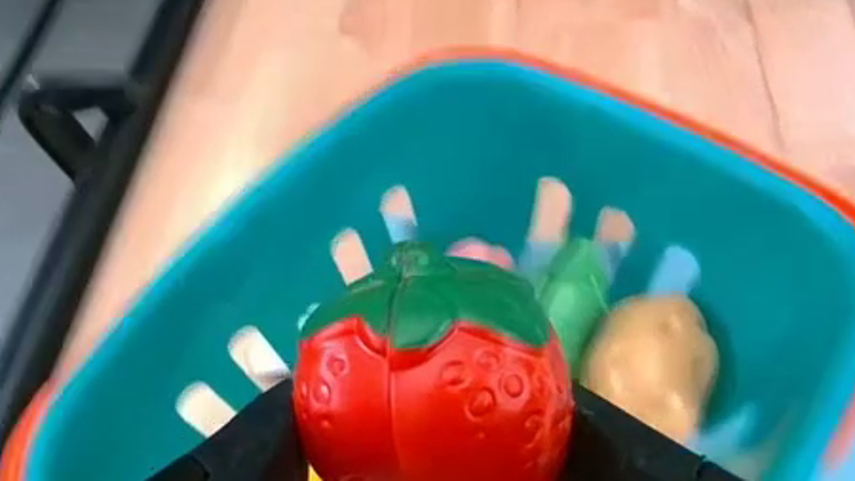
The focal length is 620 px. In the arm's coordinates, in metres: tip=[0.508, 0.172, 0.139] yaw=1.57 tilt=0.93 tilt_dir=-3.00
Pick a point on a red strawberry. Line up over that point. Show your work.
Red strawberry: at (436, 400)
Where the gripper would land: (429, 409)
Error right in the picture ≈ 0.004 m
Error up in the picture ≈ -0.011 m
Picture right, in the arm's axes = (cos(yaw), sin(yaw)) = (cos(1.57), sin(1.57)) = (0.001, 1.000)
Picture up, in the arm's axes = (-sin(yaw), cos(yaw)) = (-1.000, 0.001)
Move = error right × picture right + error up × picture up = 0.004 × (0.001, 1.000) + (-0.011) × (-1.000, 0.001) = (0.011, 0.004) m
Target = tip + move = (0.508, 0.172) + (0.011, 0.004) = (0.519, 0.176) m
Length of the move = √(0.011² + 0.004²) = 0.012 m
Already lined up (within 0.02 m)? 0.012 < 0.02, so yes
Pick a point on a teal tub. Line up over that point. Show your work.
Teal tub: at (747, 238)
Where the gripper would land: (429, 409)
Error right in the picture ≈ 0.095 m
Error up in the picture ≈ 0.075 m
Picture right, in the arm's axes = (cos(yaw), sin(yaw)) = (cos(1.57), sin(1.57)) = (0.001, 1.000)
Picture up, in the arm's axes = (-sin(yaw), cos(yaw)) = (-1.000, 0.001)
Move = error right × picture right + error up × picture up = 0.095 × (0.001, 1.000) + 0.075 × (-1.000, 0.001) = (-0.075, 0.095) m
Target = tip + move = (0.508, 0.172) + (-0.075, 0.095) = (0.433, 0.267) m
Length of the move = √((-0.075)² + 0.095²) = 0.121 m
Already lined up (within 0.02 m)? 0.121 ≥ 0.02, so no
